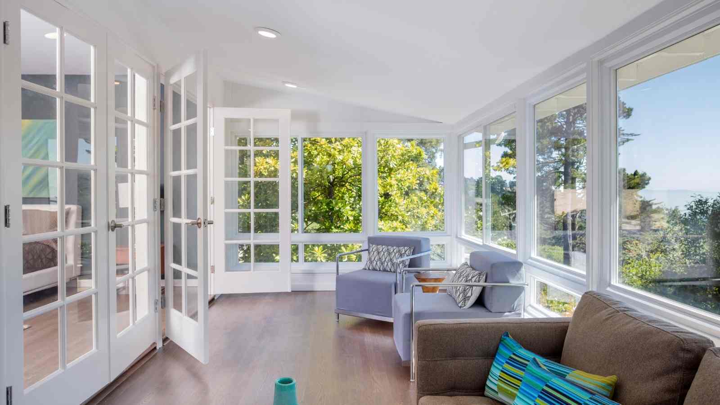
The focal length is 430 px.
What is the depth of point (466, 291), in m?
3.002
